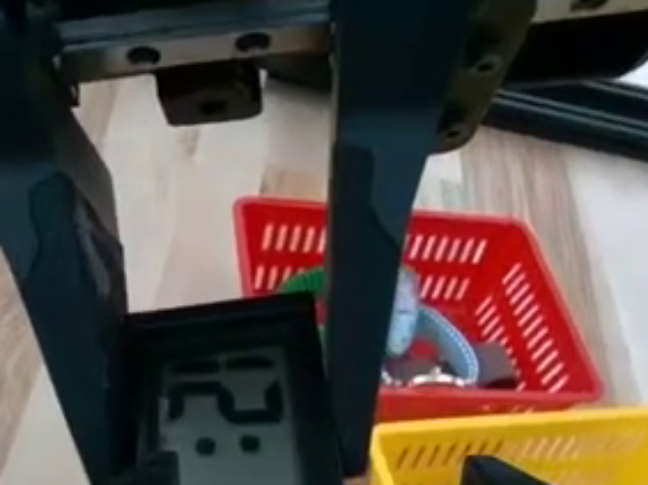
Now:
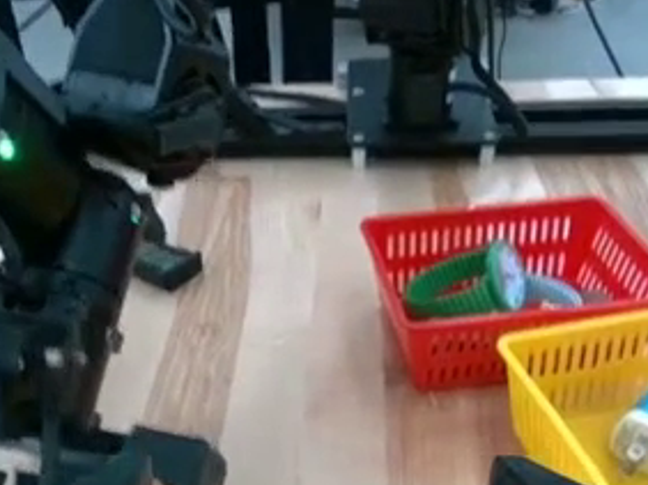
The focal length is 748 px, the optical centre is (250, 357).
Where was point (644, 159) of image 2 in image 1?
[575, 155]
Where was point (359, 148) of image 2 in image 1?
[261, 67]
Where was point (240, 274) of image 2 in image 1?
hidden
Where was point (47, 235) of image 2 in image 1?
moved
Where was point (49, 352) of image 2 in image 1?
moved
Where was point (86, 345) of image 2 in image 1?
moved
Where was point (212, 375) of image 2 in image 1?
[9, 372]
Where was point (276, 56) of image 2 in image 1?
out of view
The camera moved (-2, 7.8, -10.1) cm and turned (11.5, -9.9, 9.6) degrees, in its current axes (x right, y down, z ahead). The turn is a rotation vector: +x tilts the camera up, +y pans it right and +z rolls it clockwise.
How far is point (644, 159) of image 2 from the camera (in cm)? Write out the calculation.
Same point in image 1: (575, 155)
Lens distortion: small
Corrected for the turn = (575, 155) rotated by (-11.5, 9.9, -9.6) degrees = (695, 234)
Disparity in y = 234 - 159 = 75 px
Pixels from centre = 234 - 357 = -123 px
Depth = (focal length * move down - pixels from centre * move ahead) / disparity = (748 * 7.8 - (-123) * (-10.1)) / 75 = (5834.4 - 1242.3) / 75 = 4592.1 / 75 = 61.2 cm
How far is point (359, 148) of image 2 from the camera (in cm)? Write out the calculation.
Same point in image 1: (261, 67)
Lens distortion: small
Corrected for the turn = (261, 67) rotated by (-11.5, 9.9, -9.6) degrees = (353, 218)
Disparity in y = 218 - 148 = 70 px
Pixels from centre = 218 - 357 = -139 px
Depth = (focal length * move down - pixels from centre * move ahead) / disparity = (748 * 7.8 - (-139) * (-10.1)) / 70 = (5834.4 - 1403.9) / 70 = 4430.5 / 70 = 63.3 cm
